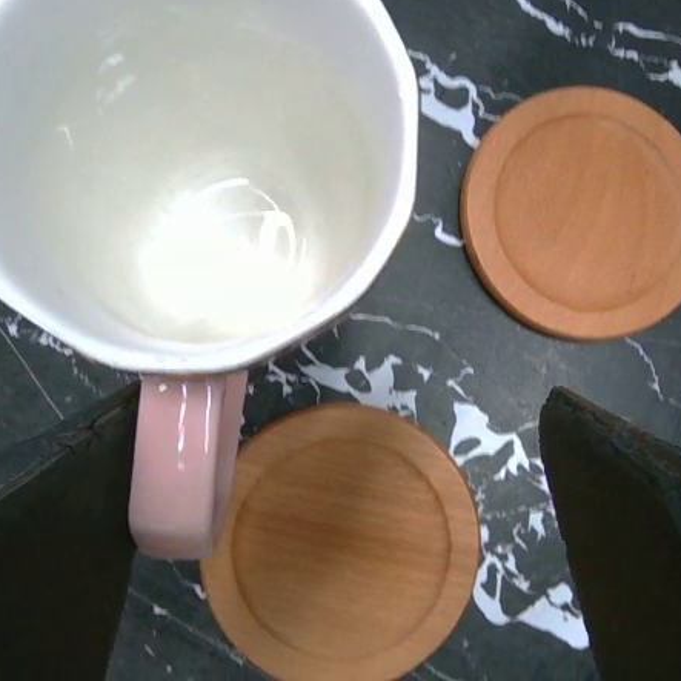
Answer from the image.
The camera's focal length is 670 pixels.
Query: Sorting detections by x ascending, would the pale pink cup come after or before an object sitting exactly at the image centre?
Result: before
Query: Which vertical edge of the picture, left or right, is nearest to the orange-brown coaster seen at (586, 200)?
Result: right
